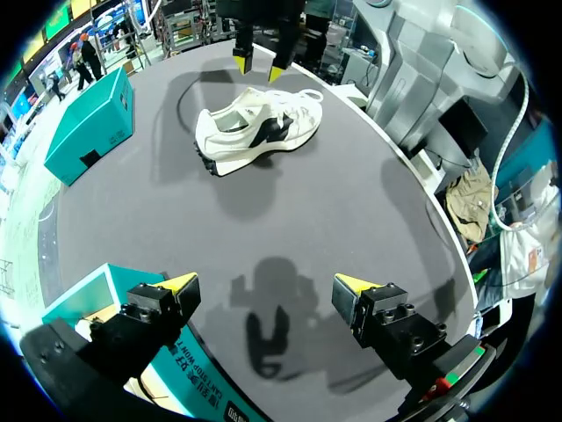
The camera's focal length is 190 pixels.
Compared with the spot at (376, 334), is the spot at (307, 112) farther from the camera? Yes.
Compared with the spot at (291, 165), is the spot at (227, 353) farther from the camera? No.
Compared with the spot at (199, 179), is the spot at (357, 316) farther from the camera? No.
How far away from the viewer does the spot at (283, 127) sit? Answer in metres. Digits only. 0.327
The spot at (199, 179) to the spot at (291, 165), how far? Answer in metres. Digits only. 0.185
